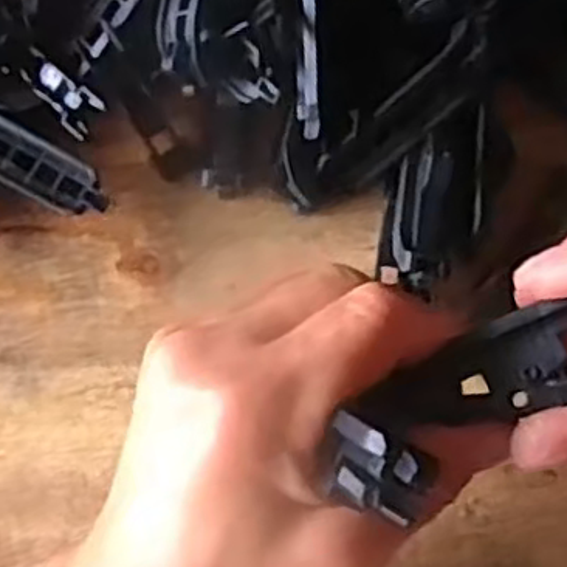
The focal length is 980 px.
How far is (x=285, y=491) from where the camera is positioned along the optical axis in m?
0.206

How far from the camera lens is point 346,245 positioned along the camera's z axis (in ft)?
1.091

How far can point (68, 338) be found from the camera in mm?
319

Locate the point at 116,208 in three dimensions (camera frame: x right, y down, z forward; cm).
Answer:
(-5.6, -2.5, 33.1)

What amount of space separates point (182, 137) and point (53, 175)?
0.045m

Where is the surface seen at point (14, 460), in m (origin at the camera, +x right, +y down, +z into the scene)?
(-0.085, 0.056, 0.307)

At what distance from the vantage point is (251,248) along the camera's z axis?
0.332 m

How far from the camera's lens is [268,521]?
0.681ft

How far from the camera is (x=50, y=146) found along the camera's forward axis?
32.0 cm

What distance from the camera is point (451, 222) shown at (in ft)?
1.043

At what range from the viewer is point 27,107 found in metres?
0.322

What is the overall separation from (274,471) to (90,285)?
0.459ft

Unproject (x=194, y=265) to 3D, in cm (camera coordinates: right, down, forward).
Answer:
(-3.0, -0.6, 32.9)

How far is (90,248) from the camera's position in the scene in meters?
0.327

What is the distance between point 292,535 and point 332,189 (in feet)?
0.474
